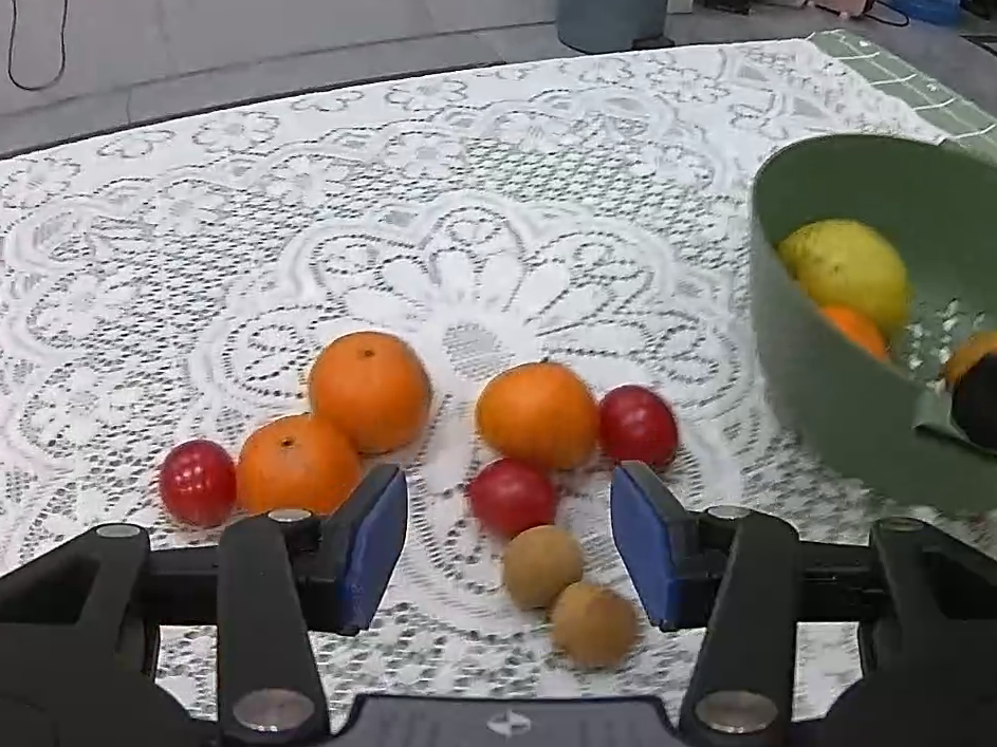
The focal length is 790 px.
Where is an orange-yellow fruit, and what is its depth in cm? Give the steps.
Location: (371, 387)
Edge pixels: (324, 349), (422, 429)
Apparent span = sqrt((422 - 324)^2 + (429 - 349)^2) = 127 px
Real span ≈ 4.7 cm
Depth = focal length * real span / apparent span = 790 * 4.7 / 127 = 29.2 cm
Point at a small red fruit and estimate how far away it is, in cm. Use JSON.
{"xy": [195, 482], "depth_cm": 25.8}
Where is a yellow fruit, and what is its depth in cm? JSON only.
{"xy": [841, 262], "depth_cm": 31.1}
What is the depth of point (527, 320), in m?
0.366
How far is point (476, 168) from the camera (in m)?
0.476
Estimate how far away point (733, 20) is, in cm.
200.6
